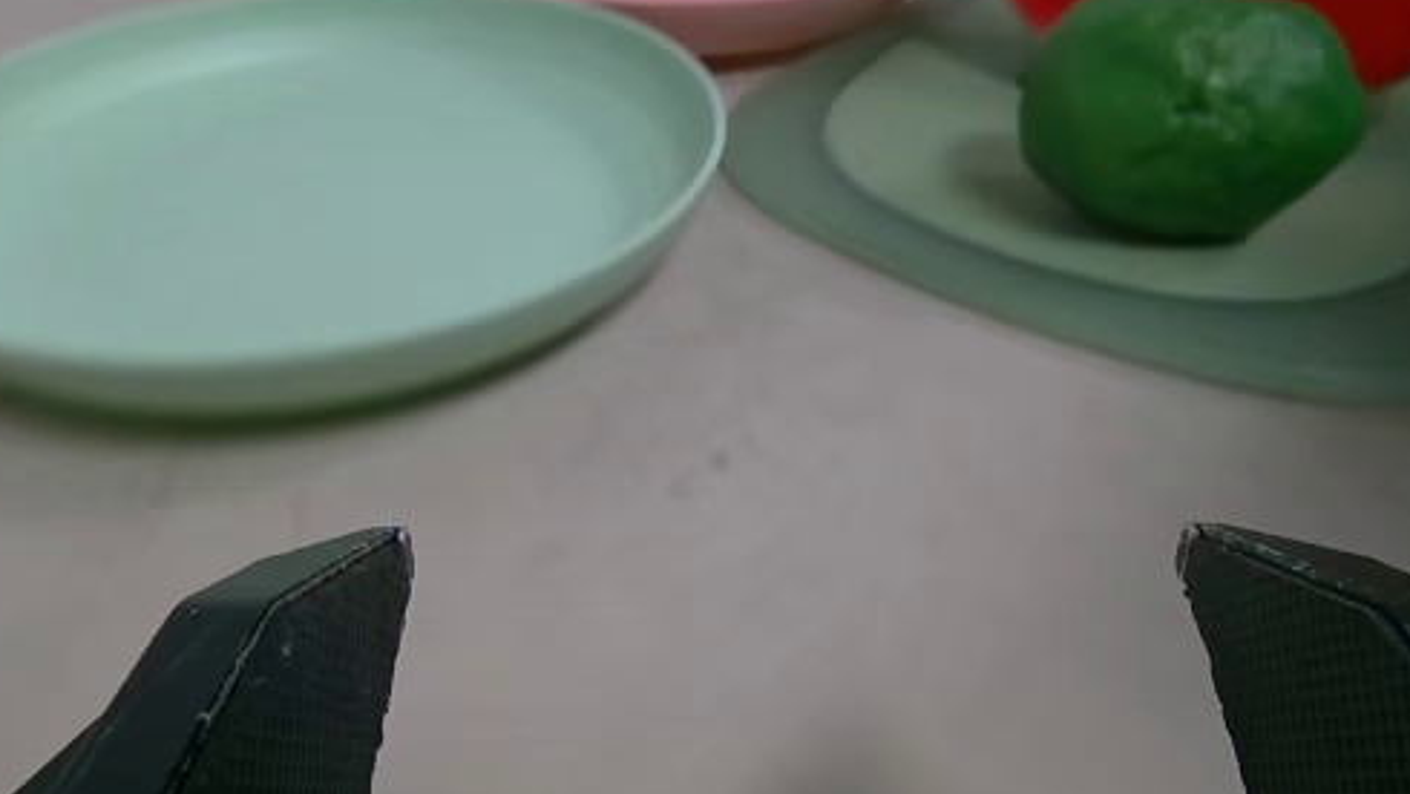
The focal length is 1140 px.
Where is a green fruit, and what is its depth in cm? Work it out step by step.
Position in the image: (1184, 110)
Edges: (1023, 96), (1360, 135)
Span in the image = sqrt((1360 - 1023)^2 + (135 - 96)^2) = 339 px
Actual span: about 6.9 cm
Distance = focal length * actual span / span in the image = 1140 * 6.9 / 339 = 23.2 cm
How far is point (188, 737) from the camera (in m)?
0.07
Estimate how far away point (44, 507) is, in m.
0.19
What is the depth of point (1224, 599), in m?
0.09
